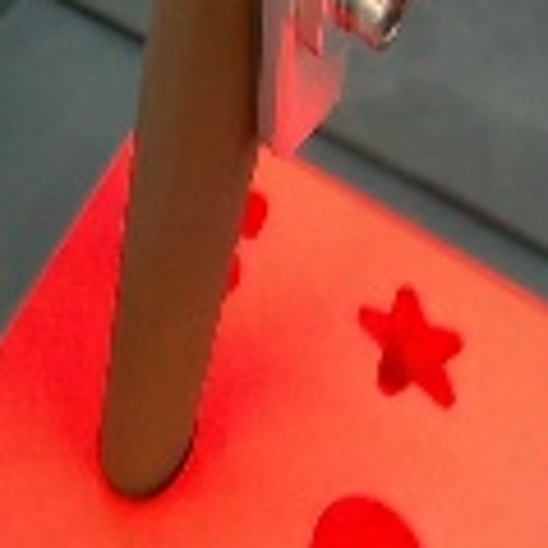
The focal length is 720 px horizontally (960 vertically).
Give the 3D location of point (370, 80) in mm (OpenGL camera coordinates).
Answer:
(48, 73, -362)

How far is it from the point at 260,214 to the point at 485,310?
0.277ft

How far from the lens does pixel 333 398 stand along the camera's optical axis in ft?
0.75

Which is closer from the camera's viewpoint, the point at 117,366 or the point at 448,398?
the point at 117,366

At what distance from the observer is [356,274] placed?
0.846ft

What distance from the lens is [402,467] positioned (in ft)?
0.73

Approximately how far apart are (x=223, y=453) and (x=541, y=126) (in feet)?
0.75

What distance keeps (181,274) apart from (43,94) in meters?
0.22

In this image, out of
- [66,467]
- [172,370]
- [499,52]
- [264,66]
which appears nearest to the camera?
[264,66]

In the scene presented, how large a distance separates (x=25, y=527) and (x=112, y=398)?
3.6 cm

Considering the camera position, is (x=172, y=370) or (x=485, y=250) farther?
(x=485, y=250)

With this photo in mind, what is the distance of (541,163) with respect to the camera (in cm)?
36.1

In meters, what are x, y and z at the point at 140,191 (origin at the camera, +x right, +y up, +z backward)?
(-0.027, 0.012, -0.141)

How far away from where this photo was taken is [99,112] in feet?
1.10

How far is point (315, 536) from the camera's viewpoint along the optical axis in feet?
0.69

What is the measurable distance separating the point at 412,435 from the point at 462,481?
0.02 meters

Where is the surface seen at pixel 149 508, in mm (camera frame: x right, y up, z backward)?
(-34, -47, -195)

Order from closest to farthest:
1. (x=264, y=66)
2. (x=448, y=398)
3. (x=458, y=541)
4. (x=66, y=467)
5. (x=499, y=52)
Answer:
(x=264, y=66) < (x=66, y=467) < (x=458, y=541) < (x=448, y=398) < (x=499, y=52)

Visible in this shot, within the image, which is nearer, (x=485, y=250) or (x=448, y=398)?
(x=448, y=398)

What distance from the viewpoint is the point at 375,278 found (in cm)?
26.0

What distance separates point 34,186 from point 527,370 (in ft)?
0.67

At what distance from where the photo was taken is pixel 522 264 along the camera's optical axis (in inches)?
14.25

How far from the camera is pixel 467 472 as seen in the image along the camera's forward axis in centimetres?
22.9
